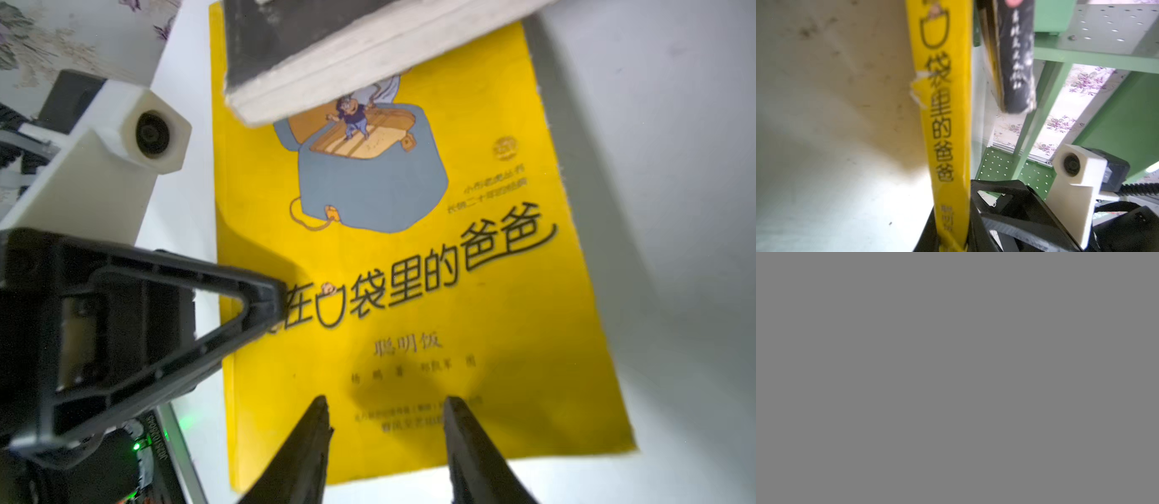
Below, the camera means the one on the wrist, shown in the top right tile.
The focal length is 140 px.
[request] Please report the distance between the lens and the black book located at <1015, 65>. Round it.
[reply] 6 cm.
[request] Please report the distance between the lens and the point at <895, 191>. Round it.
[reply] 13 cm.
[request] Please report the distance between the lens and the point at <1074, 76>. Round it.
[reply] 48 cm.
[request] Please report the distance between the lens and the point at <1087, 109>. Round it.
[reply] 55 cm.
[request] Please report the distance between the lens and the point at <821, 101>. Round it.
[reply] 6 cm.
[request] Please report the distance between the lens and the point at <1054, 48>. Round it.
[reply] 15 cm.
